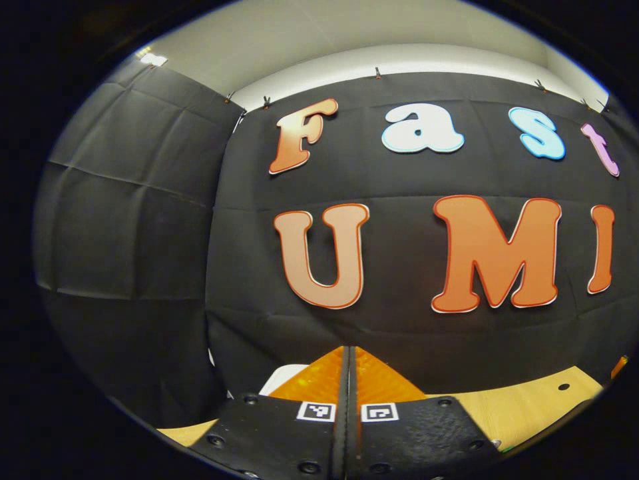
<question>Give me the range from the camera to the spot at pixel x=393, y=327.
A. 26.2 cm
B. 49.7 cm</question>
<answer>B.</answer>
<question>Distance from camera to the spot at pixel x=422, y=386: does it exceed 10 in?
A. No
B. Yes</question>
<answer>B.</answer>
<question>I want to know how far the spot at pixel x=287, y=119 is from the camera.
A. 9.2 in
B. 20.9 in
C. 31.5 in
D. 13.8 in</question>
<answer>C.</answer>
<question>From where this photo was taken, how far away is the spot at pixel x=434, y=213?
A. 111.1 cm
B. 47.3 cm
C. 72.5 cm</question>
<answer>B.</answer>
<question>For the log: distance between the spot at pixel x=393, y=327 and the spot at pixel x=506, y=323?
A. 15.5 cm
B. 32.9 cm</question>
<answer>B.</answer>
